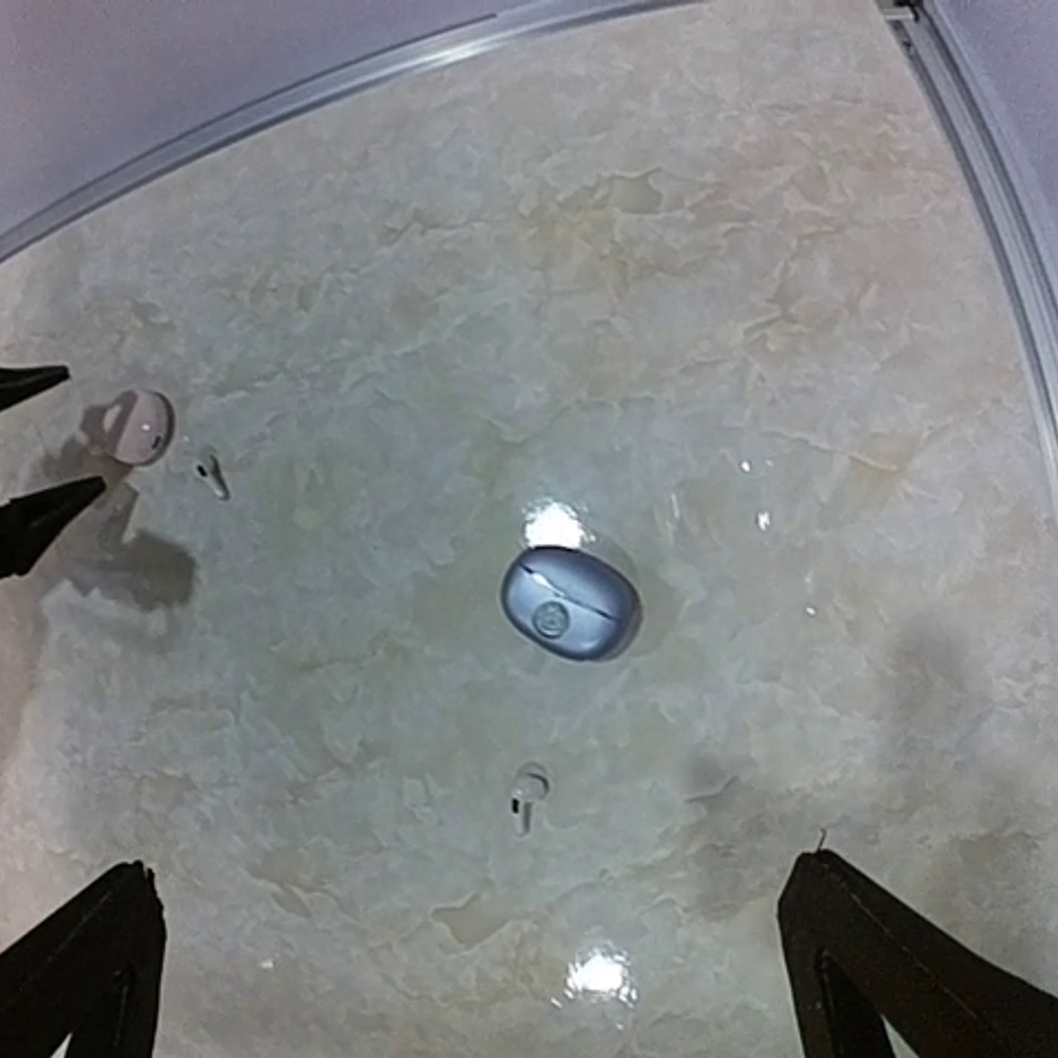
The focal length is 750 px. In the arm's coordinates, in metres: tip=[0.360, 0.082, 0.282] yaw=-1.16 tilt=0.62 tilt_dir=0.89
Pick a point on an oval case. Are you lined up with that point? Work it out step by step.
Oval case: at (567, 600)
Going straight down, the gripper lands at: (648, 689)
Offset right in the image ≈ -0.034 m
Offset up in the image ≈ 0.045 m
Image right, in the arm's axes = (cos(yaw), sin(yaw)) = (cos(-1.16), sin(-1.16)) = (0.399, -0.917)
Image up, in the arm's axes = (-sin(yaw), cos(yaw)) = (0.917, 0.399)
Move = offset right × image right + offset up × image up = -0.034 × (0.399, -0.917) + 0.045 × (0.917, 0.399) = (0.028, 0.049) m
Target = tip + move = (0.360, 0.082) + (0.028, 0.049) = (0.388, 0.131) m
Distance to move = √(0.028² + 0.049²) = 0.056 m
Lined up (within 0.02 m)? 0.056 ≥ 0.02, so no
